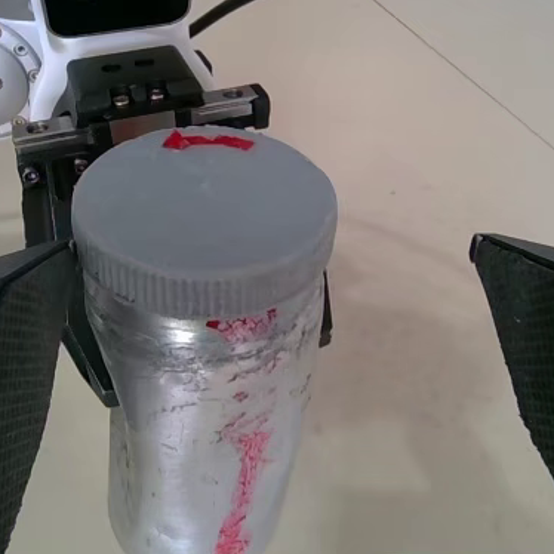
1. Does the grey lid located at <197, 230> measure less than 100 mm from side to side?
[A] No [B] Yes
[B]
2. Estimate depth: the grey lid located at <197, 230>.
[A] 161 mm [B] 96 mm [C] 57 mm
[B]
